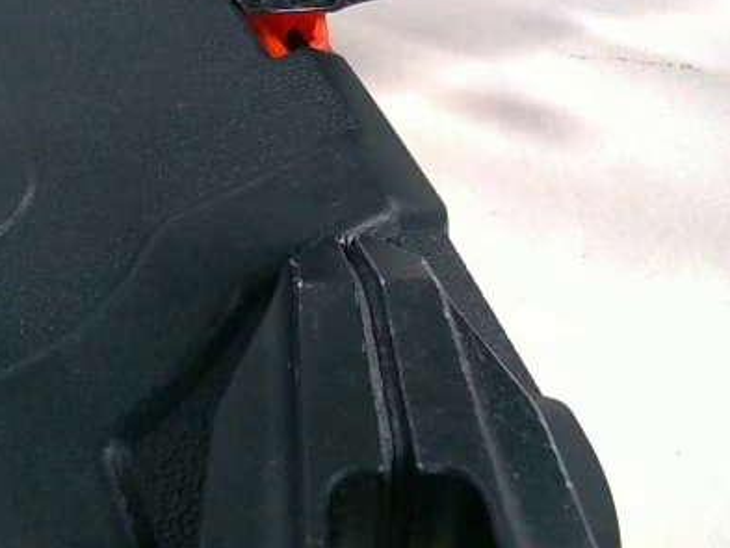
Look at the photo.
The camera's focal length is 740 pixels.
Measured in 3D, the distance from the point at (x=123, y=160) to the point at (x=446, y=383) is 7.0 centimeters.
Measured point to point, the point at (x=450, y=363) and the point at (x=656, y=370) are 9.5 centimeters apart.
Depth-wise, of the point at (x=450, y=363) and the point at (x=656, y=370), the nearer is the point at (x=450, y=363).
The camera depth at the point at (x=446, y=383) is 6.7 centimeters.
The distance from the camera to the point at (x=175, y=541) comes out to 9.0 centimeters.
